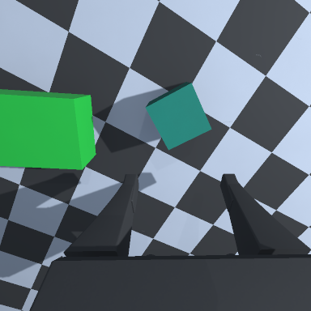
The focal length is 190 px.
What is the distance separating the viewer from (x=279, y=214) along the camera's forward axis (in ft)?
0.67

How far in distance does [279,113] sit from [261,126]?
1.9 centimetres

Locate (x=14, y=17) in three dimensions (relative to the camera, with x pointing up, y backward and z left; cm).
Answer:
(10.2, -15.0, 10.3)

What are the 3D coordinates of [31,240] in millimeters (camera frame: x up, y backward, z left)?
(-98, -233, 143)

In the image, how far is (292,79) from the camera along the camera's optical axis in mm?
154

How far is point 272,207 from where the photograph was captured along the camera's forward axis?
203 millimetres

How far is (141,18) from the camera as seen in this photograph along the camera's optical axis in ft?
0.47

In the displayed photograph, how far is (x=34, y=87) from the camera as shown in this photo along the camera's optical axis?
0.17 metres

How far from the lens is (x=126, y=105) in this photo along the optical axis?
16.9 cm

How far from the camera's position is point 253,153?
180 millimetres

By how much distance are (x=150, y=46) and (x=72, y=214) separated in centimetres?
18.5

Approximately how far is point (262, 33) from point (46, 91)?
0.594 ft

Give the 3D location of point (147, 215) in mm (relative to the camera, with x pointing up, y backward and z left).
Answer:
(-67, -214, 8)

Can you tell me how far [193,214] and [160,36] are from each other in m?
0.17

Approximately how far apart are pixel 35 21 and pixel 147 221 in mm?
203

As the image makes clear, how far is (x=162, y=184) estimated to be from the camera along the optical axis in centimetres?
19.8

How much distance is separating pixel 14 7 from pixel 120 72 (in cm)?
8.4

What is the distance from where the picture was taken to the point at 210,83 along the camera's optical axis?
0.16m
